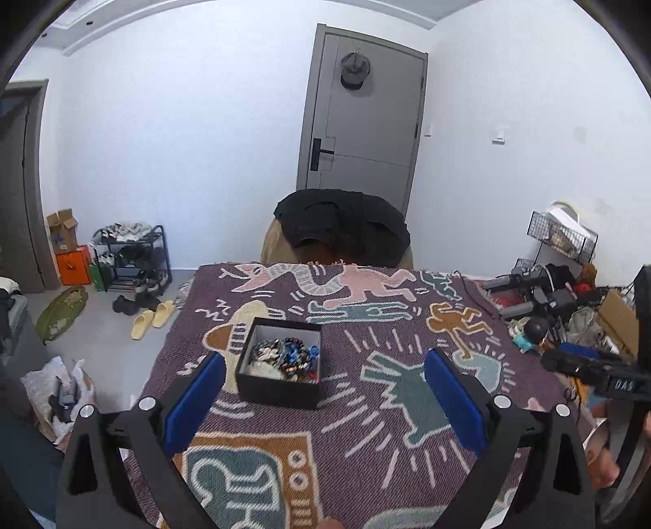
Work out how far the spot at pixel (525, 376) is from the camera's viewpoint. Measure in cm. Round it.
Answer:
36
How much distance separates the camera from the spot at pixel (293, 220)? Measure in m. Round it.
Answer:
0.76
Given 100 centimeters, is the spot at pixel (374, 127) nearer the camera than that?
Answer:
no
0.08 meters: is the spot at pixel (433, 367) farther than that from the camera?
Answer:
yes
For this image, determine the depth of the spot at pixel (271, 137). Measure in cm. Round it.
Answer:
149
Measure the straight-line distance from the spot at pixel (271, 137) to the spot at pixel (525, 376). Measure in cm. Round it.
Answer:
181
